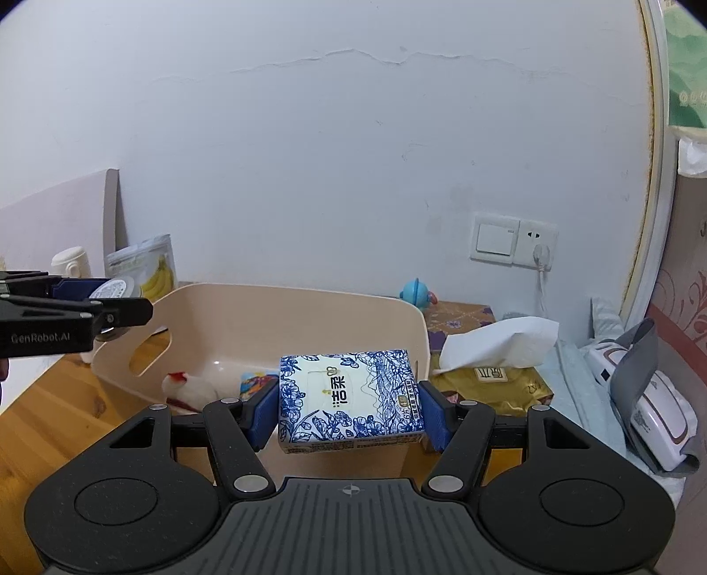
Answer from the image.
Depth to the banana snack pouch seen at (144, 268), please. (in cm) ~45.3 centimeters.
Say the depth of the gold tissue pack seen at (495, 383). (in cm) ~29.8 centimeters.
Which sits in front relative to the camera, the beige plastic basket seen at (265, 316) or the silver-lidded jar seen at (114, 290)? The silver-lidded jar.
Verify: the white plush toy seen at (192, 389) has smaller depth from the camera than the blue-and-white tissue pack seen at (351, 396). No.
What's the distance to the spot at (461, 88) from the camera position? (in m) ~0.437 meters.
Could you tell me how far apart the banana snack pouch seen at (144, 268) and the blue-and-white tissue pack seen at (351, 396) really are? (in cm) ~47.7 centimeters.
